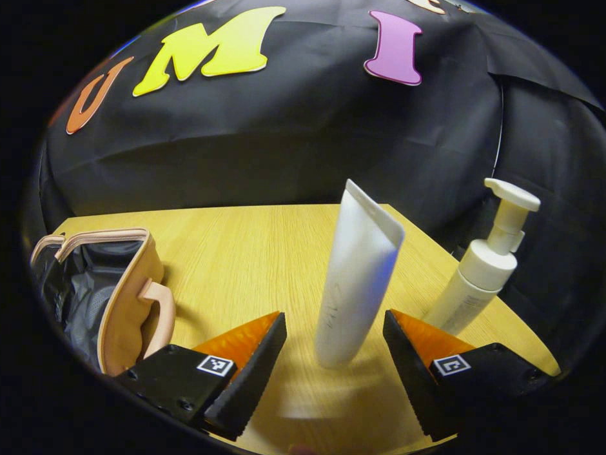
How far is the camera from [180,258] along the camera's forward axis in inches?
10.76

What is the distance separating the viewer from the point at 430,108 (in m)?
0.358

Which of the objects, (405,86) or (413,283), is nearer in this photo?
(413,283)

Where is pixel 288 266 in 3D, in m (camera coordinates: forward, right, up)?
(0.270, -0.020, -0.058)

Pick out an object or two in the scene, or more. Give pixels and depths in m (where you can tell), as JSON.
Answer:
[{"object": "white pump bottle", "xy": [485, 265], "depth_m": 0.097}, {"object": "pink suitcase", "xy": [116, 297]}, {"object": "white squeeze tube", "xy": [356, 277]}, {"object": "wooden table", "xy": [238, 252], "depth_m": 0.296}]

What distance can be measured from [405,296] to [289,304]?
0.448 feet

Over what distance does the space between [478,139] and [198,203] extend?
31.06 inches

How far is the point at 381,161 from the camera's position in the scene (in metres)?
0.435

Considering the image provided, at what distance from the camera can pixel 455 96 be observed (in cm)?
32.7

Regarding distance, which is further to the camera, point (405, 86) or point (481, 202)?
point (481, 202)

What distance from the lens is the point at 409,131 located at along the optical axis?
39.6 centimetres

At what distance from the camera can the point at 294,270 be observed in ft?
0.856

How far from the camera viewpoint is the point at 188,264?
26.2 cm

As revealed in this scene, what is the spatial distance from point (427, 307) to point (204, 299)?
26.3cm

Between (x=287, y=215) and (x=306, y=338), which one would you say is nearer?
(x=306, y=338)

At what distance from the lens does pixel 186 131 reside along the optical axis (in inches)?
13.11

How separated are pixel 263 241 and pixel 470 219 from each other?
2.173 ft

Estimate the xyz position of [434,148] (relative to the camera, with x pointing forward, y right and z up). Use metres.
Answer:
(0.415, 0.333, 0.241)
